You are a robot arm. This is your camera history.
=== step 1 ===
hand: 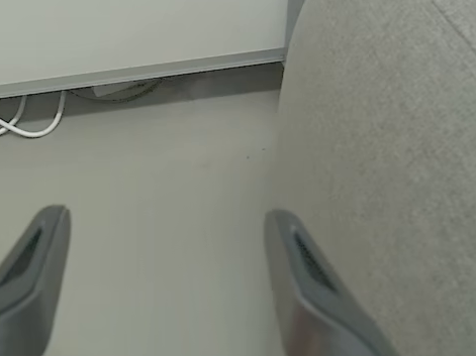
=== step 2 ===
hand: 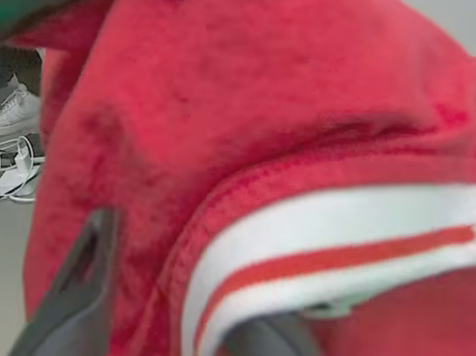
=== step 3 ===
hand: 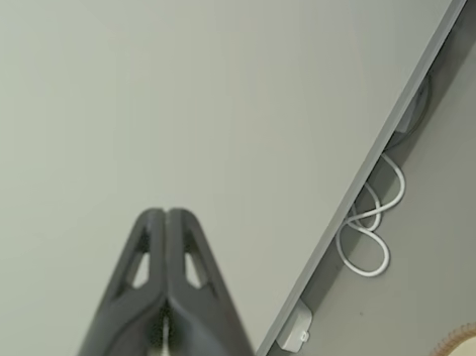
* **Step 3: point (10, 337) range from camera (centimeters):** 84.8
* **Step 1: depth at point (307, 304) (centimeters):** 7.9
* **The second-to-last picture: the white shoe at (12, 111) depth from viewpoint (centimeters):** 156.9
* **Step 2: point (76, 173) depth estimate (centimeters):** 9.3
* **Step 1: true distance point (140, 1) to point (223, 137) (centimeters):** 20.4
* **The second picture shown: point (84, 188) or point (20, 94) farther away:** point (20, 94)
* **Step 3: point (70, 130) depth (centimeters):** 70.6
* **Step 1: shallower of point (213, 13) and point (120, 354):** point (120, 354)
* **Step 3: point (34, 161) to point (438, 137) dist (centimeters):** 62.0
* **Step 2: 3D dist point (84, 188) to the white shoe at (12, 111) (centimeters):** 165.7
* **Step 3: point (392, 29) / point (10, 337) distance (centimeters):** 81.5
